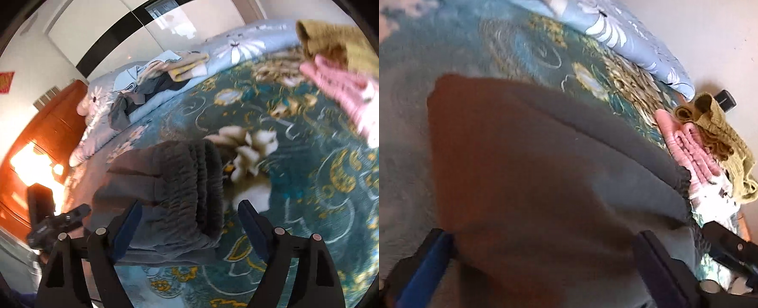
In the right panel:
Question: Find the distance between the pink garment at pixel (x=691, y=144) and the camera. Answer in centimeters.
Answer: 50.4 cm

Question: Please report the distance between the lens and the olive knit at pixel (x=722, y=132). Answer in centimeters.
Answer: 45.5 cm

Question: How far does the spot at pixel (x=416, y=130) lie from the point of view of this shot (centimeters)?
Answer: 16.6 cm

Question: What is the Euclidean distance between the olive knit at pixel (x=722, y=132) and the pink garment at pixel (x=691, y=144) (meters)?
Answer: 0.076 m

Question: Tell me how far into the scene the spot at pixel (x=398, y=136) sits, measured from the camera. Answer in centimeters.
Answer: 15.2 cm

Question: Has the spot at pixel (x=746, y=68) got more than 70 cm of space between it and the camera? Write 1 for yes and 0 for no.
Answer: 1

